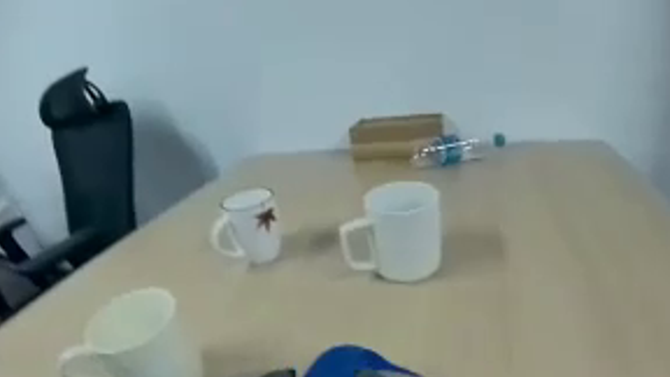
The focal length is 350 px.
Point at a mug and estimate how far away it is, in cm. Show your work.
Position in the image: (405, 226)
Opposite edges: (340, 231), (440, 231)
Span in pixels = 440 − 340 = 100 px
Physical span ≈ 11.1 cm
Distance from the camera = focal length × physical span / span in pixels = 350 × 11.1 / 100 = 38.9 cm
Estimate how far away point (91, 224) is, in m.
1.070
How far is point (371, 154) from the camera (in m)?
0.851
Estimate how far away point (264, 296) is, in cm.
42.1
